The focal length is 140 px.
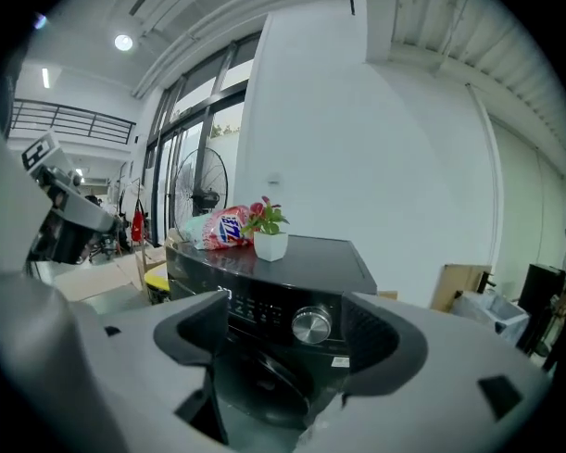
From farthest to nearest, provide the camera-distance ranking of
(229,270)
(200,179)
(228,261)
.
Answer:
(200,179) → (228,261) → (229,270)

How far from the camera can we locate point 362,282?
0.756 ft

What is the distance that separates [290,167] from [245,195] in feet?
1.418

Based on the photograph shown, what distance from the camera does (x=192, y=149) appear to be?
1823mm

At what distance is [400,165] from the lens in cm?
73.2

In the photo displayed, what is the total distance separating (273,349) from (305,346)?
0.068 meters

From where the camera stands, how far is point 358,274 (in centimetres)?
26.3

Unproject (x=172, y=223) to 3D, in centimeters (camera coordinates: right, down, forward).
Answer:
(-191.4, -4.7, 205.7)

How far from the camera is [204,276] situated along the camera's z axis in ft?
0.954

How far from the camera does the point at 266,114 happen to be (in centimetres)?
102.5

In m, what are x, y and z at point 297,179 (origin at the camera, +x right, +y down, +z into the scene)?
(0.109, -0.347, 0.994)

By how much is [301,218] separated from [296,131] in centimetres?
68.0

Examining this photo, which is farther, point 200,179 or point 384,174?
point 200,179

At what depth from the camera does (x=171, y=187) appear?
201.4 centimetres

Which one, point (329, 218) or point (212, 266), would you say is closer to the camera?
point (212, 266)

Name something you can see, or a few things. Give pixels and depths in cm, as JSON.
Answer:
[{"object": "dial", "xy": [311, 324], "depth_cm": 19.5}]

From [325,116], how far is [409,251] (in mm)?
1140

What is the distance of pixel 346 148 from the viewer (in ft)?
2.786
